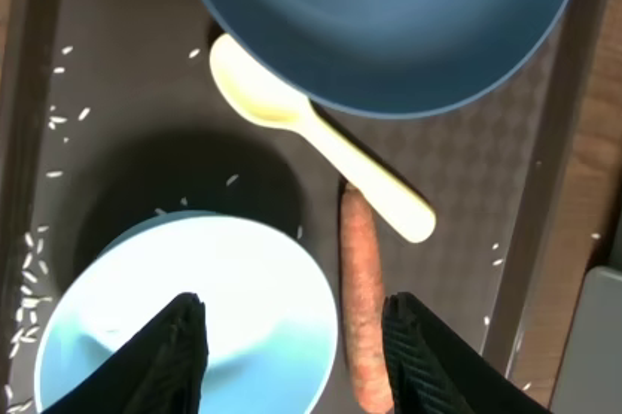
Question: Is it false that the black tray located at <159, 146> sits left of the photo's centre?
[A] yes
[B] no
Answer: B

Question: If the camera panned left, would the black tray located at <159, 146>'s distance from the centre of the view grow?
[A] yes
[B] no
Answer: B

